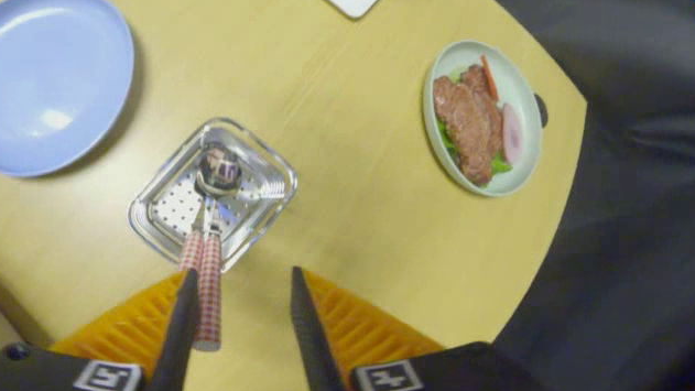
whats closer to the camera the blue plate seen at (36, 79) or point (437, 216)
The closer one is the blue plate seen at (36, 79).
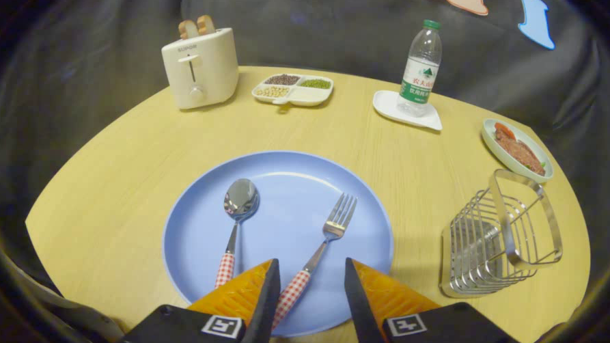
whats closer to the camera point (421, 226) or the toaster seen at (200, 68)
The closer one is point (421, 226).
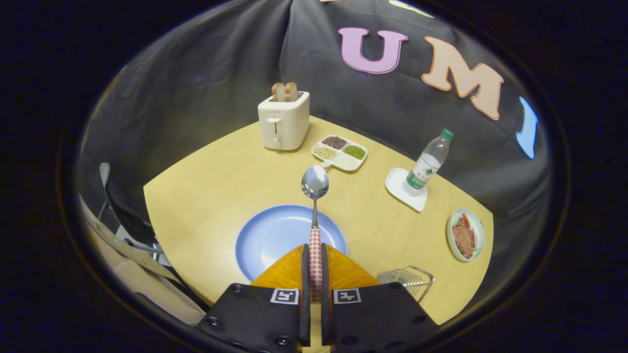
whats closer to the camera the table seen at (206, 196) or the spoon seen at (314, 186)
The closer one is the spoon.
